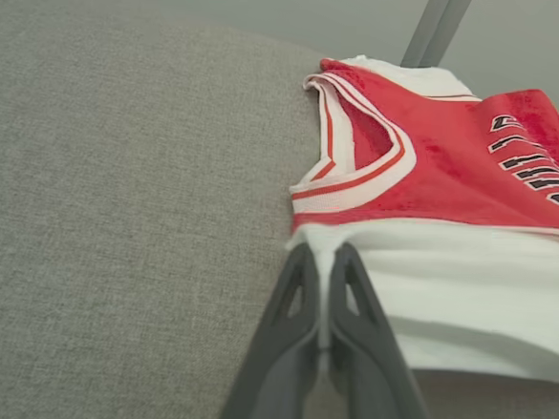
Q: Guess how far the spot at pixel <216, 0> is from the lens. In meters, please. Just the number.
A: 0.731
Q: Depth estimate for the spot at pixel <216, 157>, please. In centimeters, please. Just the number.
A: 27.0
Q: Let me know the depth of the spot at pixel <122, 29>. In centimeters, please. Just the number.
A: 36.3
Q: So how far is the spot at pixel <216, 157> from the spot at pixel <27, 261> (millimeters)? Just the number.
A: 114
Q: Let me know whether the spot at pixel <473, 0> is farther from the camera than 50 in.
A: no
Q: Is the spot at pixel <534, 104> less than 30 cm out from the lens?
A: no
